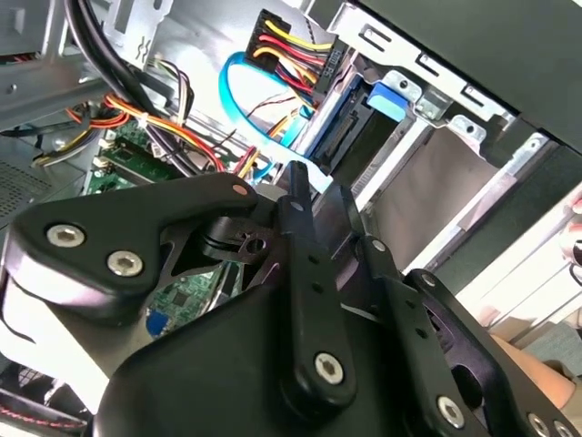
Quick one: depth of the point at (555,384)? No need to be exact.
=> 36 centimeters
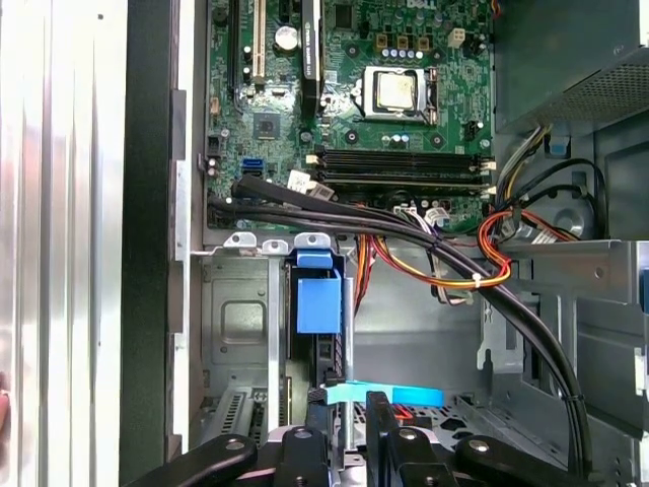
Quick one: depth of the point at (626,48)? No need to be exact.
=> 22 centimeters
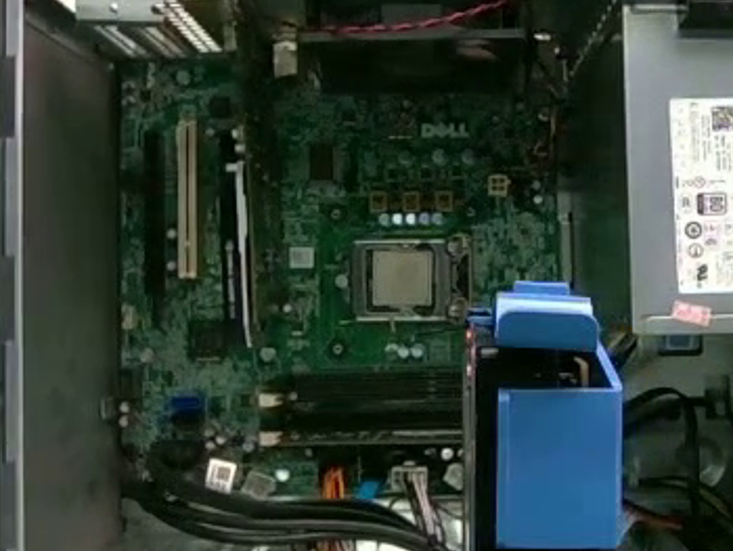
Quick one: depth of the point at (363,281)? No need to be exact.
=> 46 centimeters
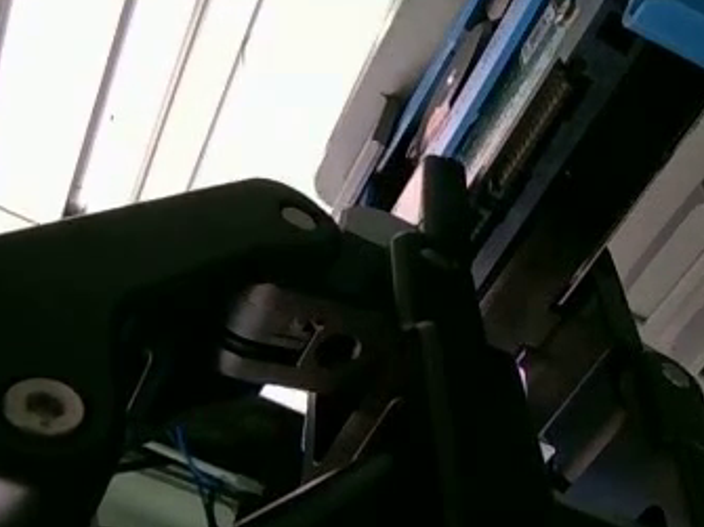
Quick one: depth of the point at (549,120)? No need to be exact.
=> 13 centimeters
